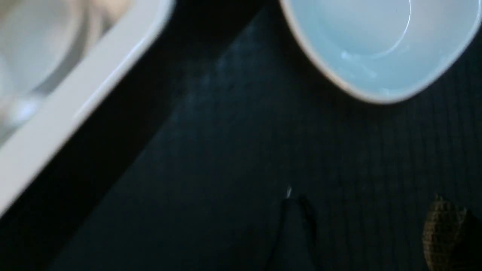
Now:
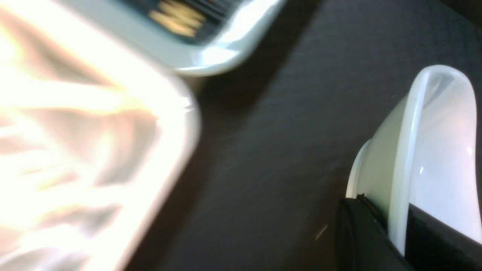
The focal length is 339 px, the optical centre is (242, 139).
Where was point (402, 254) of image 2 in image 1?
on the gripper
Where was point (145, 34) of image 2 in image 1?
out of view
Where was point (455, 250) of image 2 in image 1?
on the gripper
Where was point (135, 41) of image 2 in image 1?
out of view
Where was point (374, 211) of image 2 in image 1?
on the gripper
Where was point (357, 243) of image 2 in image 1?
on the gripper
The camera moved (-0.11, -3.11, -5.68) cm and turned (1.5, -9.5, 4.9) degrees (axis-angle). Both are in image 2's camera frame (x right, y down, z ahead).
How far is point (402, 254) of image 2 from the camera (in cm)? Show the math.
Match in image 1: it moves with the camera, so can't triangulate
Estimated depth ≈ 8.7 cm
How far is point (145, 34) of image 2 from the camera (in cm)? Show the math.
Match in image 1: out of view, so can't triangulate
Estimated depth ≈ 21.0 cm
